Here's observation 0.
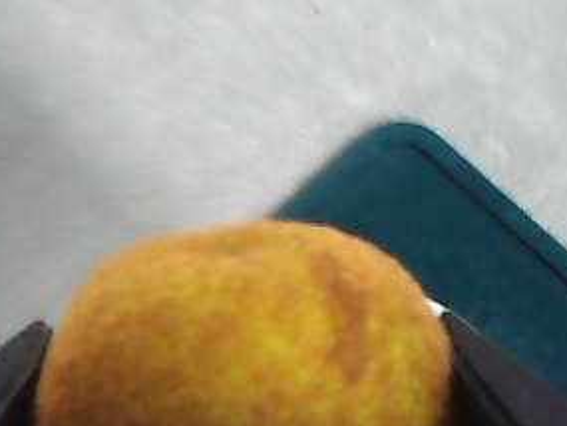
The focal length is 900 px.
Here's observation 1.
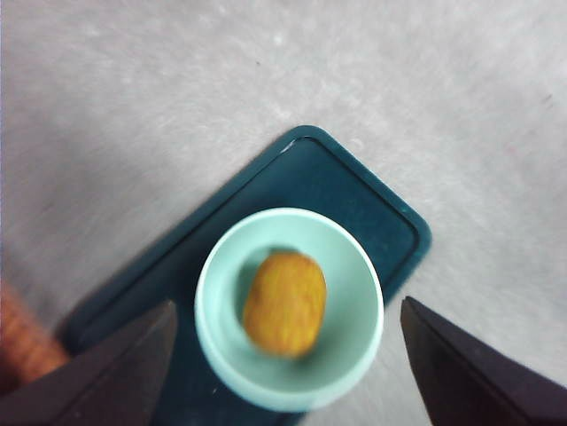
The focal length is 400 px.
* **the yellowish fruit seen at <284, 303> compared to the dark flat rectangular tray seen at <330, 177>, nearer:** the yellowish fruit
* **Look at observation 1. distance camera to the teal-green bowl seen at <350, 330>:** 11.0 in
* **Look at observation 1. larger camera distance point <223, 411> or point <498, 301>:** point <498, 301>
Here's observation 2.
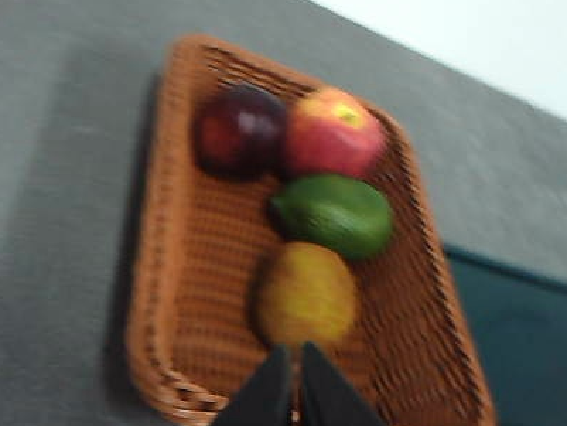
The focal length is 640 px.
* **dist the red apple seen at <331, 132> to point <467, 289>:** 7.0 in
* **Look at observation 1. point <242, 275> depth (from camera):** 12.1 in
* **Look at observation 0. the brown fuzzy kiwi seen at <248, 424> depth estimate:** 3.7 in
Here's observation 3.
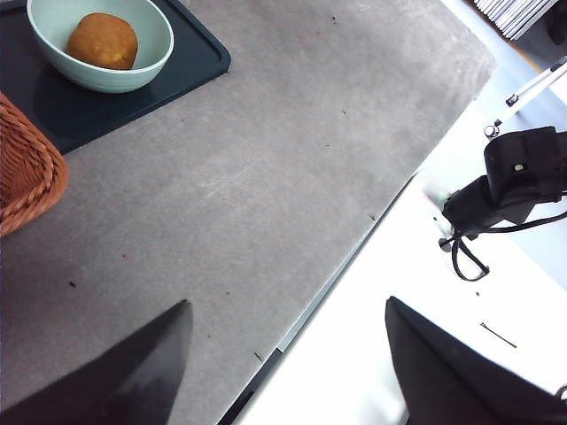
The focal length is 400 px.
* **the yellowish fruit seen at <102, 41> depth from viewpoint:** 14.3 in
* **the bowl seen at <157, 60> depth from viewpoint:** 15.5 in
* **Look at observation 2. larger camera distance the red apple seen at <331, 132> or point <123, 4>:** point <123, 4>
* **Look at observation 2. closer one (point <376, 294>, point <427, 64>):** point <376, 294>
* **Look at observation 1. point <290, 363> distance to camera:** 11.5 in
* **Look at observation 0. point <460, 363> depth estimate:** 4.3 in
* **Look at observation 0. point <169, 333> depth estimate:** 3.8 in
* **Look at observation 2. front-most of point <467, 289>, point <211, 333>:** point <211, 333>
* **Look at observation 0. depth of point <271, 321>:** 3.9 in
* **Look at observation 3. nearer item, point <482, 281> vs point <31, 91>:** point <31, 91>
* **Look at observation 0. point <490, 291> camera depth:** 17.5 in
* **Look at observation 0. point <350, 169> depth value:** 18.1 in
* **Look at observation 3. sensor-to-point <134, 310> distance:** 12.5 in
